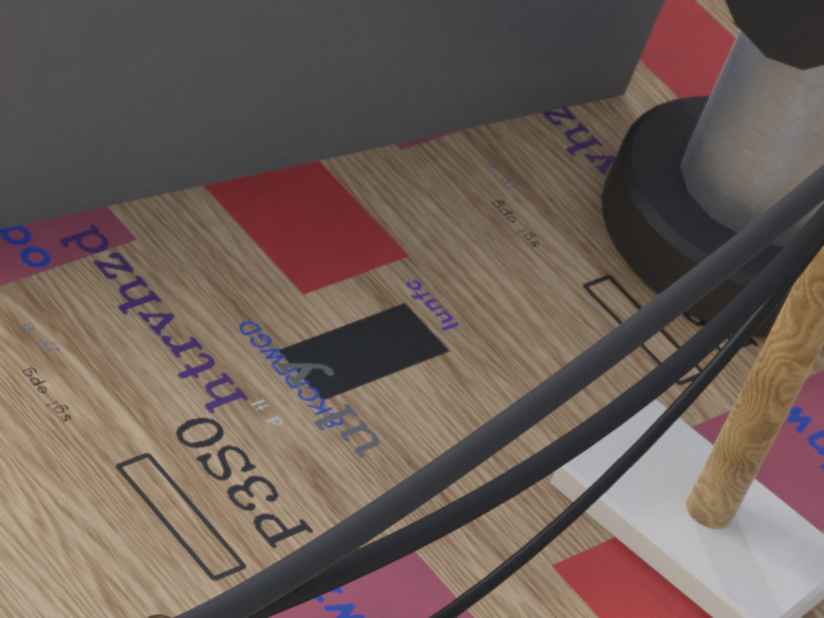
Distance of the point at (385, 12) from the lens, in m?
1.54 m.

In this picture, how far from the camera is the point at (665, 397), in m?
1.54 m.

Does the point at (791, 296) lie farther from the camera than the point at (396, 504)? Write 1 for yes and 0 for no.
1

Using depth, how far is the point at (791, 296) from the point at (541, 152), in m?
0.27 m.

